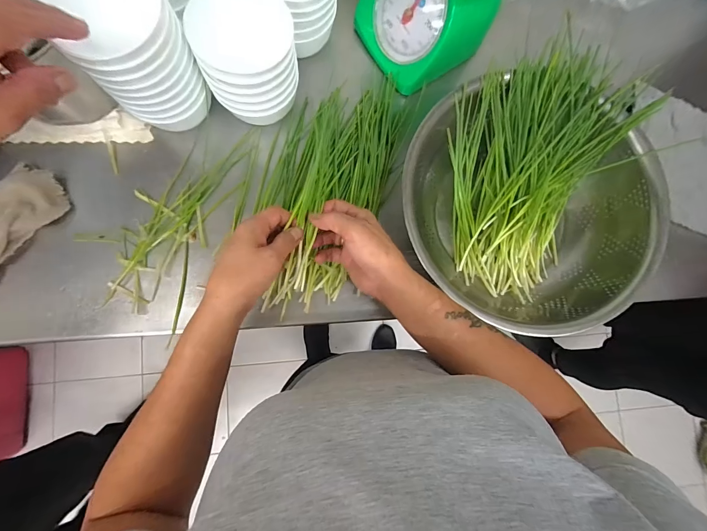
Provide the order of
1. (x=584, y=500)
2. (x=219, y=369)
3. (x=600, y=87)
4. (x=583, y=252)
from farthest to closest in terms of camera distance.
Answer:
(x=583, y=252) → (x=600, y=87) → (x=219, y=369) → (x=584, y=500)

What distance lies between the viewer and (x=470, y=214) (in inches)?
17.02

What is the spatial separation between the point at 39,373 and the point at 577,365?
6.106 ft

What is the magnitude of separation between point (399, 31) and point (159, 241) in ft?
1.37

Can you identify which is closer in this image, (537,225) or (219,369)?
(219,369)

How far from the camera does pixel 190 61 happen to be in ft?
1.15

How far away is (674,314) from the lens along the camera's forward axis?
635mm

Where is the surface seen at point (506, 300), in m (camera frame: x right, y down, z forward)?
(0.198, 0.045, 0.427)

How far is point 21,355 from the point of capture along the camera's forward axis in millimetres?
1109

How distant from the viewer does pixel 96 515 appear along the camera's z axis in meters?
0.27

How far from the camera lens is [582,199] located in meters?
0.44

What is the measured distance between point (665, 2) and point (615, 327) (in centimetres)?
66.2

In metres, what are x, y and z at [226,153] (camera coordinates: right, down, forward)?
(-0.170, -0.150, 0.442)

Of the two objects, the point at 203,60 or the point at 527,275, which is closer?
the point at 203,60

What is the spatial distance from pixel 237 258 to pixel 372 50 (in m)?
0.37

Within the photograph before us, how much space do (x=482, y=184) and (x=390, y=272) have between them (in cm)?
20.7

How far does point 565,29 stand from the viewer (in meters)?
0.37

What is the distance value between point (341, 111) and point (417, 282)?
275mm

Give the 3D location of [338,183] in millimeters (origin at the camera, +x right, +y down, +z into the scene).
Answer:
(-20, -108, 434)

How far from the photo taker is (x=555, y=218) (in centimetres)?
42.4

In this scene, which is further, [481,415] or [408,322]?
[408,322]

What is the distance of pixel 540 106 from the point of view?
0.39 metres

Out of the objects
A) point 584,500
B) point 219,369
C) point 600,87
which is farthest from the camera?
point 600,87
